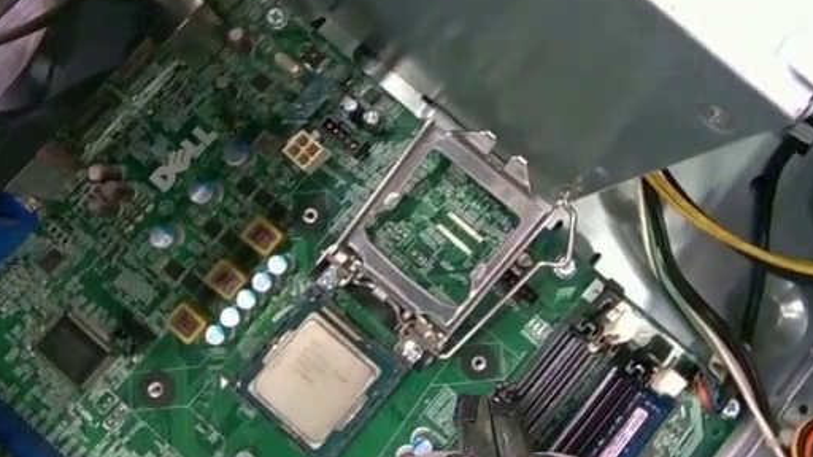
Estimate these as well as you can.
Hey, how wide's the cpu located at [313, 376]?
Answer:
About 34 mm.
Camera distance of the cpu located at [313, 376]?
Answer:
About 201 mm.
